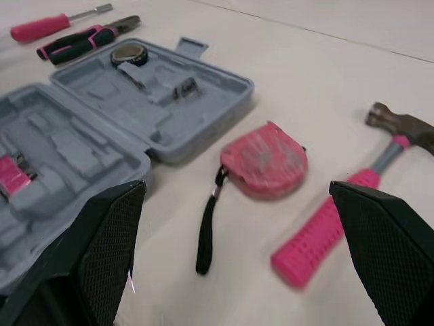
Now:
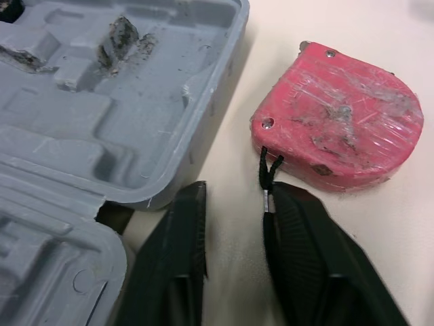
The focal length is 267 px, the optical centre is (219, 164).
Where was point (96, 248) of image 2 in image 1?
[139, 161]
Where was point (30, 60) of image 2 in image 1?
[141, 86]
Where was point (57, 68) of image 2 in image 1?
[151, 92]
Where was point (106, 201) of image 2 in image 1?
[150, 147]
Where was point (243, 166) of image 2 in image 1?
[218, 158]
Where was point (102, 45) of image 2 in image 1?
[176, 88]
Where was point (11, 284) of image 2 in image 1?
[101, 167]
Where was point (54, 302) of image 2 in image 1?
[112, 182]
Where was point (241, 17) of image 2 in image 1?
[247, 91]
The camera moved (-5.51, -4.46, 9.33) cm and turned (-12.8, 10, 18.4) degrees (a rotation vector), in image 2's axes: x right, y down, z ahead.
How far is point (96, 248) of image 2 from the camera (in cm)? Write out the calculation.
Same point in image 1: (139, 161)
Lens distortion: small
With the camera's turn undone = (139, 161) rotated by (12.8, -10, -18.4) degrees = (77, 135)
Parallax in y = 135 - 248 = -113 px
Pixels from centre = 135 - 164 = -29 px
Depth = (focal length × move down - pixels from centre × move ahead) / parallax = (267 × (-4.46) - (-29) × 9.33) / (-113) = (-1190.82 - (-270.57)) / (-113) = -920.25 / (-113) = 8.1 cm
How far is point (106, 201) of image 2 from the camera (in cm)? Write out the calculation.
Same point in image 1: (150, 147)
Lens distortion: small
With the camera's turn undone = (150, 147) rotated by (12.8, -10, -18.4) degrees = (83, 116)
Parallax in y = 116 - 201 = -85 px
Pixels from centre = 116 - 164 = -48 px
Depth = (focal length × move down - pixels from centre × move ahead) / parallax = (267 × (-4.46) - (-48) × 9.33) / (-85) = (-1190.82 - (-447.84)) / (-85) = -742.98 / (-85) = 8.7 cm
